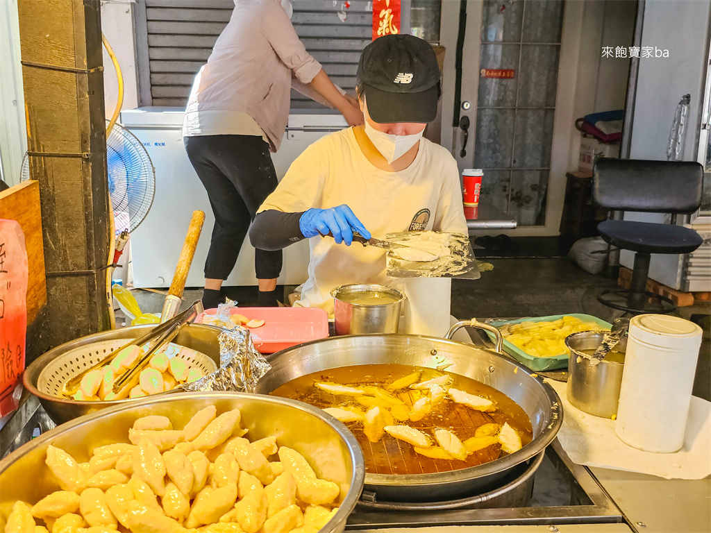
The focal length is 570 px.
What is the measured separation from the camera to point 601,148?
532cm

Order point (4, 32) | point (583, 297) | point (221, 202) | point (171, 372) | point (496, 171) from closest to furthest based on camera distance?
point (171, 372), point (4, 32), point (221, 202), point (583, 297), point (496, 171)

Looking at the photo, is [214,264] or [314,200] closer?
[314,200]

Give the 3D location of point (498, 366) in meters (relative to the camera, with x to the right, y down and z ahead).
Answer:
(0.32, 0.23, 1.30)

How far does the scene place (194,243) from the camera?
1337mm

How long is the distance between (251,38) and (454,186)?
1.80m

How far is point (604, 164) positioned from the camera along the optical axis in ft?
12.8

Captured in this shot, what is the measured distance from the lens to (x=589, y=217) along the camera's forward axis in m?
5.52

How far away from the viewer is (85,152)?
1218 mm

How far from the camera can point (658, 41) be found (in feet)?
14.8

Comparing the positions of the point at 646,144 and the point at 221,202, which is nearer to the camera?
the point at 221,202

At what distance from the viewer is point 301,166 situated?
1.96 meters

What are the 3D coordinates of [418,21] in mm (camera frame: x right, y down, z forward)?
(564, -2195, 5141)

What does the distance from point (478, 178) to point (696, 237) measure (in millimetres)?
1684

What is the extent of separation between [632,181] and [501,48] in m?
2.12

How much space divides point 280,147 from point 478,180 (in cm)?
161

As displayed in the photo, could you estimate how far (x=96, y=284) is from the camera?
1300mm

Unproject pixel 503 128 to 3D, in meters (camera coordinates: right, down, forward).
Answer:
(1.43, -1.35, 5.57)

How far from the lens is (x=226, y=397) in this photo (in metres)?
0.90

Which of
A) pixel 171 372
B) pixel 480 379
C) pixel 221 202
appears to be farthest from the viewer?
pixel 221 202

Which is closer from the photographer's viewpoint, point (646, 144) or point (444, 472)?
point (444, 472)

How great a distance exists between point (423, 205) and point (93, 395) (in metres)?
1.35

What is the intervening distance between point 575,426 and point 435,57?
47.4 inches
